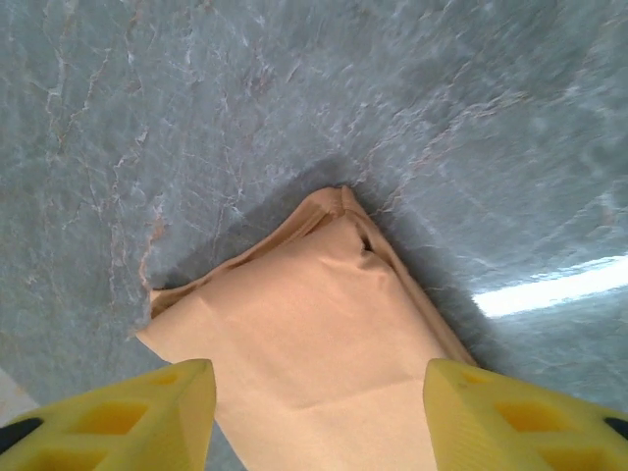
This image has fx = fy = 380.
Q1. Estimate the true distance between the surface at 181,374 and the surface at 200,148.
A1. 15.7 centimetres.

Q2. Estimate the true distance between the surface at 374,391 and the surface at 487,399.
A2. 15.4 centimetres.

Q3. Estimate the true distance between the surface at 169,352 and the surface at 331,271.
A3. 16.7 centimetres.

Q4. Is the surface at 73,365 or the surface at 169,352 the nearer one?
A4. The surface at 169,352.

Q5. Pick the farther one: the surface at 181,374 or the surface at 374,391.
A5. The surface at 374,391.

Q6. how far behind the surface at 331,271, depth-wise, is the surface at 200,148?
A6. 3.1 centimetres.

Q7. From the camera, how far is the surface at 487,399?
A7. 6.9 centimetres.

